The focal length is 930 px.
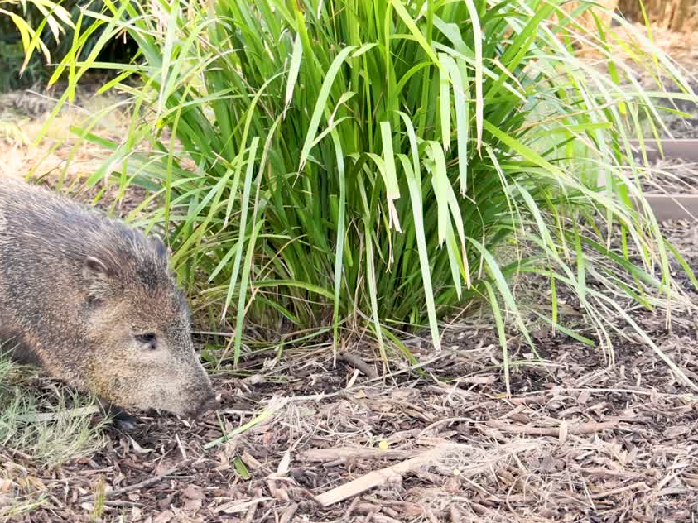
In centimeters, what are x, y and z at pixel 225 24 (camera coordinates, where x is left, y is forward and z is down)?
(39, 295, -75)

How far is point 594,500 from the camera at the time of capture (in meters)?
2.21

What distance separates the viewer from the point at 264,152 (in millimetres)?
2484

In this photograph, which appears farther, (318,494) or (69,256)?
(69,256)

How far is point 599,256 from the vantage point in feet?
11.5

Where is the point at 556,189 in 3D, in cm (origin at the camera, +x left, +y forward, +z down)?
(-70, 314, -25)

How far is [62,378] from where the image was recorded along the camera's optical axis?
2775 mm

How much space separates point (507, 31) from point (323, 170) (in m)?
0.80

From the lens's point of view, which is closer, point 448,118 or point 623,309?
point 448,118

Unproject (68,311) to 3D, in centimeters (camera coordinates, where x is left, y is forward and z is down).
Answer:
(82, 275, 15)

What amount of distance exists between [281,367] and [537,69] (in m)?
1.31

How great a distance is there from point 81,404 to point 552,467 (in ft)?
4.52

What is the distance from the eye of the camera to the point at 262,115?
2.89 meters

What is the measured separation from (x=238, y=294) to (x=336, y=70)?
0.96 m

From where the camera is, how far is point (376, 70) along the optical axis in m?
2.67

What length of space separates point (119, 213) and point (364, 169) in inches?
59.8

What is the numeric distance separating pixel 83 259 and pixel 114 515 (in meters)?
0.86

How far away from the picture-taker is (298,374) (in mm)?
2863

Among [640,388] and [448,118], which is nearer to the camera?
[448,118]

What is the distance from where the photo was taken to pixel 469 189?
9.28 ft

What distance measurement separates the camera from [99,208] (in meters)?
4.39
